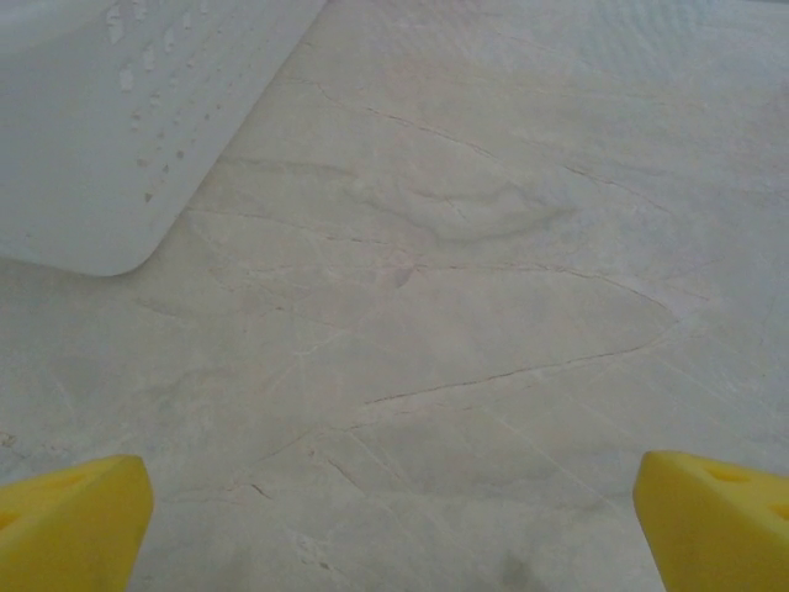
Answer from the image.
Could you work out how far sideways the hand must move to line up with the basket @ (111, 125) (cm)? No need to be exact.
7 cm to the left
Along the approach vector, what's the offset from the TCP to the basket @ (111, 125) (cm)? No need to be exact.
6 cm
